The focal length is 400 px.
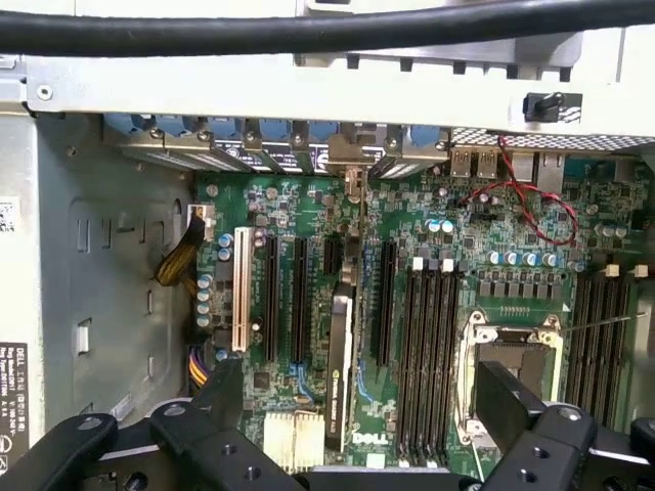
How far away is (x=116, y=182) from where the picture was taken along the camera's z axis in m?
0.188

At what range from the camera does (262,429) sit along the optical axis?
0.298m

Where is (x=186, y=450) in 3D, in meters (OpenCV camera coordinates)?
(-0.027, 0.039, 0.077)

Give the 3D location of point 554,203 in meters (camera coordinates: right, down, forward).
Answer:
(0.162, -0.034, 0.285)

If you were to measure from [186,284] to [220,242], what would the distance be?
0.039 meters

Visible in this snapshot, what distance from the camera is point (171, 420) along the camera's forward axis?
87mm

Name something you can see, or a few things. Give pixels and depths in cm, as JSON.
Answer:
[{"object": "motherboard", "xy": [430, 266], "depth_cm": 27.0}]

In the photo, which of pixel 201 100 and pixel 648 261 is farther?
pixel 648 261

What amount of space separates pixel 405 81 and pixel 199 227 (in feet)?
0.493

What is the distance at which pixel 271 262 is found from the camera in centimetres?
28.2

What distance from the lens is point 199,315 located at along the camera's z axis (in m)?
0.288

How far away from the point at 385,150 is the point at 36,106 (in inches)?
5.02

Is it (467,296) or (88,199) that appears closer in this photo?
(88,199)

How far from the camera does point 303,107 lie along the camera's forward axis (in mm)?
130

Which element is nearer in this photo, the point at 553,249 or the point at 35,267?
the point at 35,267

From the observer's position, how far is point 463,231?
28.7 centimetres

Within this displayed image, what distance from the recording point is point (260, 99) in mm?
129

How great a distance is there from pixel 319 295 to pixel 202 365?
92 millimetres
